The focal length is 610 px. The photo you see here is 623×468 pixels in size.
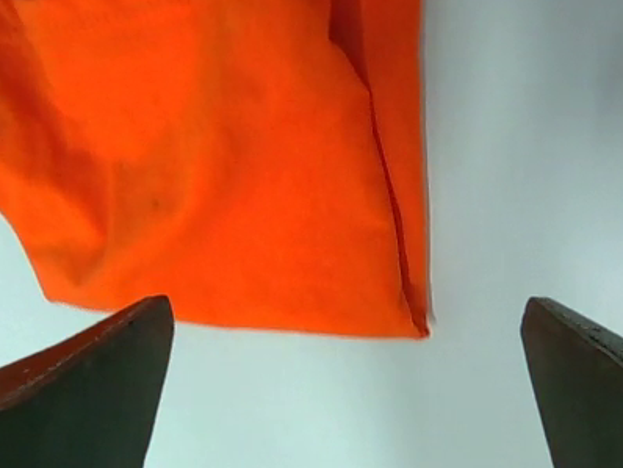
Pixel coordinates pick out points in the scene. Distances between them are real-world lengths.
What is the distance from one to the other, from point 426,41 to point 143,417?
13.9 cm

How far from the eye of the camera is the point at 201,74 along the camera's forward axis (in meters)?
0.216

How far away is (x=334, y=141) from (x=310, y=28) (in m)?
0.041

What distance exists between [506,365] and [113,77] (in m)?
0.191

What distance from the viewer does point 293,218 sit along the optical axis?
233mm

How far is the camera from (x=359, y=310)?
239mm

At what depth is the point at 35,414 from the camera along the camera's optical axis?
0.294 feet

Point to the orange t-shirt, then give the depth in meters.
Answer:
(187, 124), 0.229 meters

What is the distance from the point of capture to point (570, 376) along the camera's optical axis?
117 millimetres

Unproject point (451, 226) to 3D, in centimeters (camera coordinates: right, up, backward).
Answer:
(5.2, 0.3, -22.3)

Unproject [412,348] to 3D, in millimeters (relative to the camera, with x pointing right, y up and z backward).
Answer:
(43, -49, -259)

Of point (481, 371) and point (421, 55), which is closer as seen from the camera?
point (421, 55)

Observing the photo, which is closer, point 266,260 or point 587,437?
point 587,437

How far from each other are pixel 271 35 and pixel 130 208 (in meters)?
0.110

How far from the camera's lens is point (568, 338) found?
118mm

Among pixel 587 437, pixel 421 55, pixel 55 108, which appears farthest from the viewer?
pixel 55 108

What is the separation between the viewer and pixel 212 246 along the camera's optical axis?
0.257 meters

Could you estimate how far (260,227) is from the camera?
0.241 m
